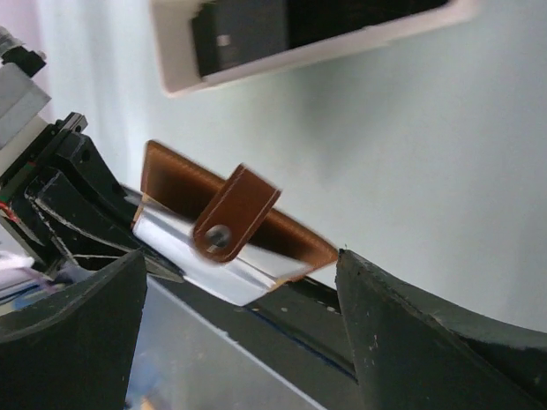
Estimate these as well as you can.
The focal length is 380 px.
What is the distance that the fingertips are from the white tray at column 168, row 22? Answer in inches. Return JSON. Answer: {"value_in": 11.7}
